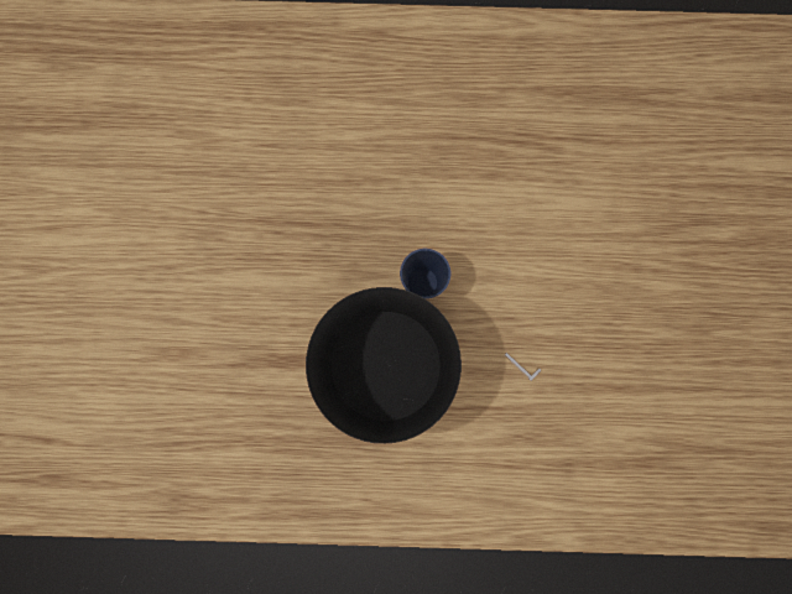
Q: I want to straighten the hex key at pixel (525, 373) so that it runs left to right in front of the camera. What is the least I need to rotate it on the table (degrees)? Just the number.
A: 44
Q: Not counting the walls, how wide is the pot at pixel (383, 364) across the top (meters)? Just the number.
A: 0.194
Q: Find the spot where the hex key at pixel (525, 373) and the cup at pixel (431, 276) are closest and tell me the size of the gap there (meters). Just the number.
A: 0.139
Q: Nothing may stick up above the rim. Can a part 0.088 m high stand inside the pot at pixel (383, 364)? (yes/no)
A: yes
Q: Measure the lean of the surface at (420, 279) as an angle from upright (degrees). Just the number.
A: 89
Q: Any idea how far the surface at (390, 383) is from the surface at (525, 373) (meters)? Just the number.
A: 0.204
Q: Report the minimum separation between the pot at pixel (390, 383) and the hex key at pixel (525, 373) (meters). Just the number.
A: 0.095
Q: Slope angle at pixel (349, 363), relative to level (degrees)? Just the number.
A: 0
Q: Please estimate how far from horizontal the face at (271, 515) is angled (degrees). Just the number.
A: 0
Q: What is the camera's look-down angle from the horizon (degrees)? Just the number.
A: 83
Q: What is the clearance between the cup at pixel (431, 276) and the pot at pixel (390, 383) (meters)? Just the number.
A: 0.006
